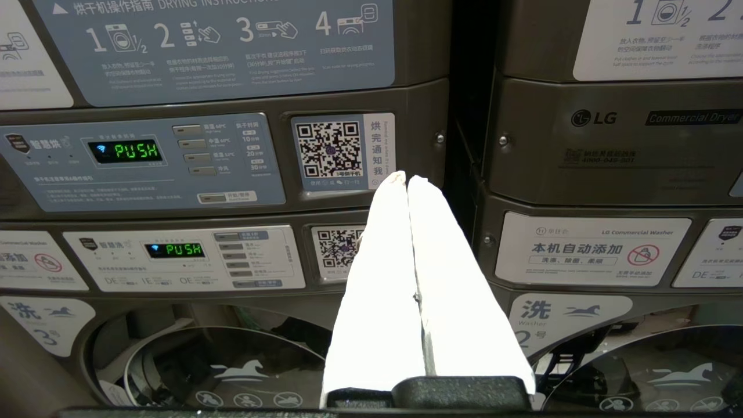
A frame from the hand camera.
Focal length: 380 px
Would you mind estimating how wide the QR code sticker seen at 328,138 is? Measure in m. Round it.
0.06

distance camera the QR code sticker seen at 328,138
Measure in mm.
378

